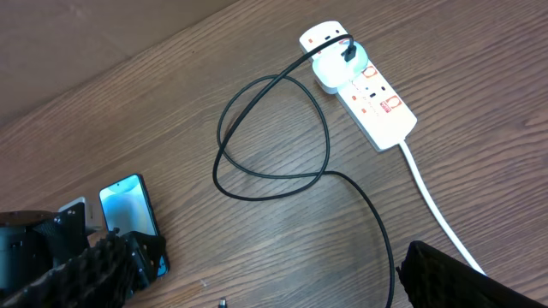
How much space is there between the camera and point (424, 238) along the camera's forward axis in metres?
0.358

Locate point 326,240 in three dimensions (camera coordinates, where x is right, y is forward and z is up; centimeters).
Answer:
(7.5, 37.7, -12.0)

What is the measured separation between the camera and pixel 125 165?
44.6cm

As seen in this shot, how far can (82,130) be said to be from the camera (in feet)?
1.545

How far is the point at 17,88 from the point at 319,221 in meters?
0.521

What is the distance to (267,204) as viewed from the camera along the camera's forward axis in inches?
15.66

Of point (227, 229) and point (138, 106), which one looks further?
point (138, 106)

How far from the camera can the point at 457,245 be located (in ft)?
1.138

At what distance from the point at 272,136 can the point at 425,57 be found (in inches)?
9.80

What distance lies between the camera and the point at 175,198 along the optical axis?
422 mm

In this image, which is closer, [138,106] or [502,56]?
[502,56]

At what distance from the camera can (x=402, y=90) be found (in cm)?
39.5

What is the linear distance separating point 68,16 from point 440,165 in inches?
21.27

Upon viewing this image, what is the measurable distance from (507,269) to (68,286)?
0.447 m

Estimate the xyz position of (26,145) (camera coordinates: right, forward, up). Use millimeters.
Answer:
(-432, 484, 14)

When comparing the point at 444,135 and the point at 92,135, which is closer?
the point at 444,135

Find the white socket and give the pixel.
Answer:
[372, 94]

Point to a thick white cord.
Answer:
(437, 214)

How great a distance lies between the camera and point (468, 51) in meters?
0.390
